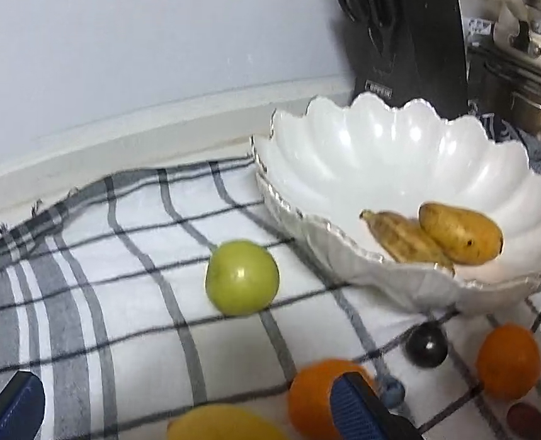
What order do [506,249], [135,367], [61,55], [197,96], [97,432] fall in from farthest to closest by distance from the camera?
1. [197,96]
2. [61,55]
3. [506,249]
4. [135,367]
5. [97,432]

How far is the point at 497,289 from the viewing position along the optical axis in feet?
0.618

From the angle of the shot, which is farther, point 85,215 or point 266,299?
point 85,215

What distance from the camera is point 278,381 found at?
21.3 centimetres

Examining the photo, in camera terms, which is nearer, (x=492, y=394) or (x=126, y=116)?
(x=492, y=394)

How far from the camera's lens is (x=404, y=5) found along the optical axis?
13.51 inches

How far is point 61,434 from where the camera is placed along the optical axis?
0.564 ft

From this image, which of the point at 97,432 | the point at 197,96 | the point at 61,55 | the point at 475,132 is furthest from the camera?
the point at 197,96

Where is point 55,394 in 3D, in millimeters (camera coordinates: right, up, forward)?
(-128, -106, 192)

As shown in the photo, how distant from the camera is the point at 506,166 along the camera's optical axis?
0.348 metres

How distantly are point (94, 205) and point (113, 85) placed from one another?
0.134 m

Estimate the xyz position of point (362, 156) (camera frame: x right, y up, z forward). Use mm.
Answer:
(98, 67, 398)

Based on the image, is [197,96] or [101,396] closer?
[101,396]

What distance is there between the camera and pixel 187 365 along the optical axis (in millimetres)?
219

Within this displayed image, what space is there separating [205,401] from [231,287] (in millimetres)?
69

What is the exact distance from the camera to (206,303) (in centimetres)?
26.0

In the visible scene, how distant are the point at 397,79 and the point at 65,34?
358 mm

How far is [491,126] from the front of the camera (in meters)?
0.450

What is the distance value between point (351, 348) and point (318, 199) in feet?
0.496

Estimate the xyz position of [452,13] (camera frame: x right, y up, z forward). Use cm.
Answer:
(22.8, 24.6, 37.9)

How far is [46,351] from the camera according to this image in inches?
8.56

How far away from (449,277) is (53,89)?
1.269 ft

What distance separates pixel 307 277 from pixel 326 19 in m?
0.346
